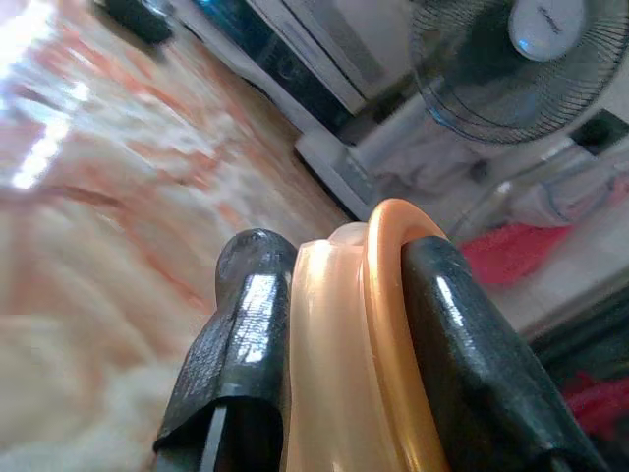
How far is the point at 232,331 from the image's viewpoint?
0.211 feet

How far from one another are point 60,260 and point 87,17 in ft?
1.04

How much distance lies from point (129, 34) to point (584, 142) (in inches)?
32.21

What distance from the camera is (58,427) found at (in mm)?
138

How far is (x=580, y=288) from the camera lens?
0.80m

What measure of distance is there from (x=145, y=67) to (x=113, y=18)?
7.9cm

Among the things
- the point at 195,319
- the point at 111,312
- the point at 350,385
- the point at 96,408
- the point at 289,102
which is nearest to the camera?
the point at 350,385

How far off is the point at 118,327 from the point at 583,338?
87.9 centimetres

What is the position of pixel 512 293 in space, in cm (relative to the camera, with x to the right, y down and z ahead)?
(41.8, 12.4, 85.3)

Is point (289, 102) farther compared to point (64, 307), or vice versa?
point (289, 102)

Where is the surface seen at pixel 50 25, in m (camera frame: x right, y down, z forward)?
(-0.215, -0.169, 0.317)

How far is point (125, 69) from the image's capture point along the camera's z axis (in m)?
0.37

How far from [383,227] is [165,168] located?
0.26 m

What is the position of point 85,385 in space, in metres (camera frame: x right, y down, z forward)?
(-0.091, 0.058, 0.154)

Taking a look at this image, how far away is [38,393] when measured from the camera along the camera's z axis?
14.0 centimetres

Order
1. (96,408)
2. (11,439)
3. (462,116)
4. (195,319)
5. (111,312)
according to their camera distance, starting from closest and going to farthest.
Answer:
(11,439) → (96,408) → (111,312) → (195,319) → (462,116)

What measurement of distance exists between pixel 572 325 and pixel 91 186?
2.895 feet

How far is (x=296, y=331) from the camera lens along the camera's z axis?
2.90 inches

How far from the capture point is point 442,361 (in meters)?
0.06

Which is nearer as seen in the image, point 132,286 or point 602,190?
point 132,286

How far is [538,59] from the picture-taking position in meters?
0.57

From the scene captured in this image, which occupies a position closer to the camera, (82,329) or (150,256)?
(82,329)

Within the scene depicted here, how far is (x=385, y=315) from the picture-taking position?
7.2cm
